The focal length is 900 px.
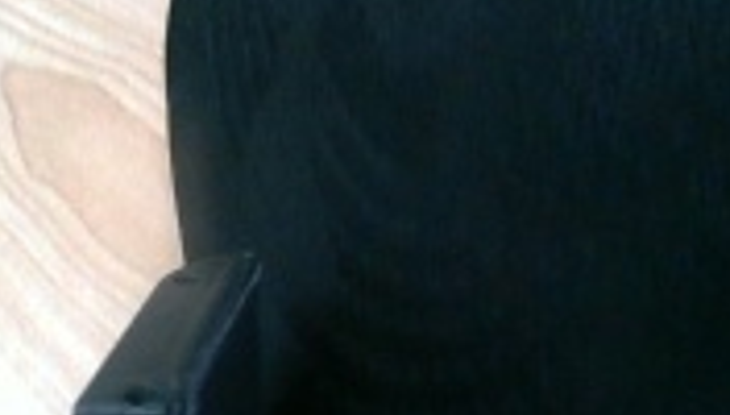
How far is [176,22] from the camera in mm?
184

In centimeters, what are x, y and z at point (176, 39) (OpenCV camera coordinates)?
(-3.7, -3.3, 18.2)

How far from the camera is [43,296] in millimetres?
160

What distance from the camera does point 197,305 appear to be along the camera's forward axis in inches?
3.34

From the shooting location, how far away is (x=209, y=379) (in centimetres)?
7.6

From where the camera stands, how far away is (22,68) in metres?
0.20

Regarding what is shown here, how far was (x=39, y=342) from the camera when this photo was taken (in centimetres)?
15.5

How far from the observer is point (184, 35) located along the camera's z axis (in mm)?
181

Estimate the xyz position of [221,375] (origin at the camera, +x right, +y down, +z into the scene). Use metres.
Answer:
(-0.013, 0.015, 0.080)

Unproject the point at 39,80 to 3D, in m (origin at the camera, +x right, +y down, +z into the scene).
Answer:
(-0.068, -0.026, 0.193)

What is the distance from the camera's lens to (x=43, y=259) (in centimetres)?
16.5

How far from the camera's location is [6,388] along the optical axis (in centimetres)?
15.1
